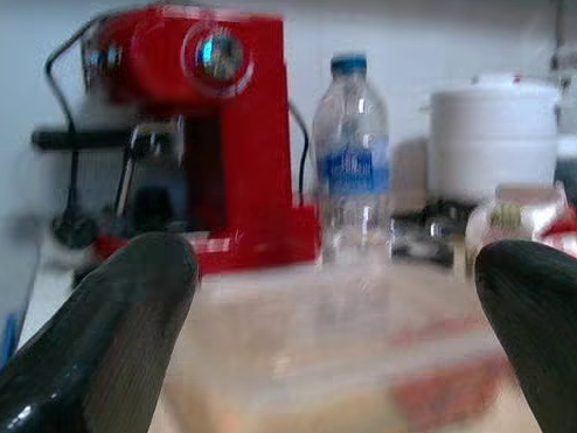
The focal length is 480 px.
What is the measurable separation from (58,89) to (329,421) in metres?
0.565

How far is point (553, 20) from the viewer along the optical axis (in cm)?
99.5

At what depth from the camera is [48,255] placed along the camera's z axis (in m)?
0.599

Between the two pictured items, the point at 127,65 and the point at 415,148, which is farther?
the point at 415,148

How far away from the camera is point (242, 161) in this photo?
523mm

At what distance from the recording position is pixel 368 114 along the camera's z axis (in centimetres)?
40.2

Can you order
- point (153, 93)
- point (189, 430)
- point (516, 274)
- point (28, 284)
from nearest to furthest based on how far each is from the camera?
point (516, 274) < point (189, 430) < point (153, 93) < point (28, 284)

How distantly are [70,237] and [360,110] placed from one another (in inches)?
13.37

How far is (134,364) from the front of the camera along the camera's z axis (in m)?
0.070

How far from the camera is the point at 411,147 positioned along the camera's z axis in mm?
882

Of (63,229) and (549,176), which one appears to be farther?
(549,176)

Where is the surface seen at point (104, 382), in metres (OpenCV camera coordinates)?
(-0.024, 0.021, 0.061)

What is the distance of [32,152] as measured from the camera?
0.607 meters

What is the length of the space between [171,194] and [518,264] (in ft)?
1.952

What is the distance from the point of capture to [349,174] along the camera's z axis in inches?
15.73

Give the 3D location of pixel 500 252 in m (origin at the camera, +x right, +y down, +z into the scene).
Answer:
(0.042, 0.007, 0.092)

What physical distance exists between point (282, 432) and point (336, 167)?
0.249 meters

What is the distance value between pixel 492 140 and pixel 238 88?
1.291ft

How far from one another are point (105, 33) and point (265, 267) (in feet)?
1.016

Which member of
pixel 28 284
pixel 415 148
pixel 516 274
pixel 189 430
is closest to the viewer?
pixel 516 274

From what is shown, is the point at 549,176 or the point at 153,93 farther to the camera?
the point at 549,176

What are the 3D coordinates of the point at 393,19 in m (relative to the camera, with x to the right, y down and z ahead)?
(0.187, -0.353, 0.833)

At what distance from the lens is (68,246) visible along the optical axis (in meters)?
0.521
